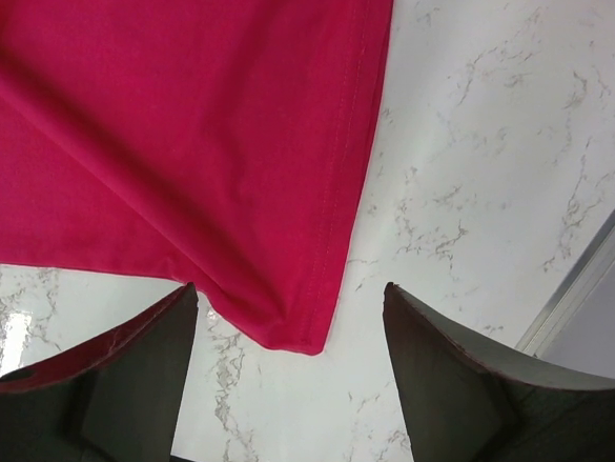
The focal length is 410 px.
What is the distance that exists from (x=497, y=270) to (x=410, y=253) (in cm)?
6.5

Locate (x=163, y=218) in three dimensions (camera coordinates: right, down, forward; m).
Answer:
(-0.089, -0.008, 0.251)

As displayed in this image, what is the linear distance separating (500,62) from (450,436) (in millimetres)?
223

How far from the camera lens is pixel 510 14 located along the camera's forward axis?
23.3cm

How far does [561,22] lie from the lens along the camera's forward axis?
9.32 inches

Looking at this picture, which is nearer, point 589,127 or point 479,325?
point 589,127

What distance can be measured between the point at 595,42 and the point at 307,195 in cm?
18.7

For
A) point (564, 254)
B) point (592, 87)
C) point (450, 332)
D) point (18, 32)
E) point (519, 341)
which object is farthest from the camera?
point (519, 341)

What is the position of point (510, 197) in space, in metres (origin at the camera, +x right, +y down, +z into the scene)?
(0.131, -0.022, 0.268)

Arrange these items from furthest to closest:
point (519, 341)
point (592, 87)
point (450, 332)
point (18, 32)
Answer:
point (519, 341) > point (592, 87) > point (18, 32) > point (450, 332)

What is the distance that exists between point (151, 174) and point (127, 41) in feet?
0.236

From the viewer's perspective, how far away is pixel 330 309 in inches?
11.09

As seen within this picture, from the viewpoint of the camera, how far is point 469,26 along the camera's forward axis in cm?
23.3

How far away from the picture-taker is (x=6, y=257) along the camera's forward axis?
0.819 feet

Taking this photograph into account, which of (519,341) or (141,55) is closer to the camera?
(141,55)

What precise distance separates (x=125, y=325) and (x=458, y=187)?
0.220 metres

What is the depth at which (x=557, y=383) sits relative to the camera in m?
0.065

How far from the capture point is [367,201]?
0.854ft

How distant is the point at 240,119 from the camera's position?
0.777 feet

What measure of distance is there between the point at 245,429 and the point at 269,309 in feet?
0.360

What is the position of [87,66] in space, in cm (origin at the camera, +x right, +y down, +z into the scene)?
(-11.9, -8.9, 22.0)

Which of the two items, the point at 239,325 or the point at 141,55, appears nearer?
the point at 141,55

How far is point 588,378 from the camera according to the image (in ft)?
0.233
